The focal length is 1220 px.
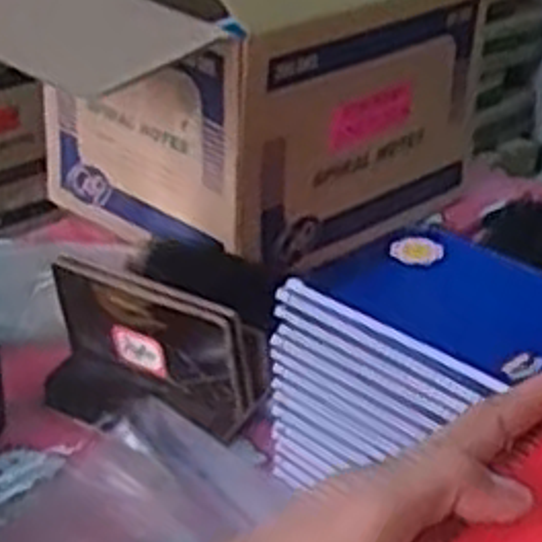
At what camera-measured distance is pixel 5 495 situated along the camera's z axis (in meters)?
1.054

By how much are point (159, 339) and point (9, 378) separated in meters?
0.165

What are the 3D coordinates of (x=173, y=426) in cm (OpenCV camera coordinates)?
(-9.2, 14.7, 115.3)

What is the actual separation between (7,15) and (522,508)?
3.729 ft

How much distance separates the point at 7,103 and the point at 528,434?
250.6 centimetres

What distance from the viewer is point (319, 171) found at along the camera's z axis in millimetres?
1400

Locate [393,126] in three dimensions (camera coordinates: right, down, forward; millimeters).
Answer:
(148, -175, 1478)

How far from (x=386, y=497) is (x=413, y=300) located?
550 mm

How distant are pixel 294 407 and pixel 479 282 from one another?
0.548ft

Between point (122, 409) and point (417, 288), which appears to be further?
point (122, 409)

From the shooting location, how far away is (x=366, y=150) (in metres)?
1.454

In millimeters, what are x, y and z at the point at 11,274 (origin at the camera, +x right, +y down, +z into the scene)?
(-310, 5, 1476)

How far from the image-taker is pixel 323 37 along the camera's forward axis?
1302mm

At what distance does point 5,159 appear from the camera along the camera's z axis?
112.86 inches

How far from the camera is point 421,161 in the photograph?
154.3 cm

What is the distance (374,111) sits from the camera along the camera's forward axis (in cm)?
143.6

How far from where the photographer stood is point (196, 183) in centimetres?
138.8

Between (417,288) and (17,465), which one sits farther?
(17,465)

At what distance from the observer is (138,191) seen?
1494 millimetres

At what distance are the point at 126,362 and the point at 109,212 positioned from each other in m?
0.417
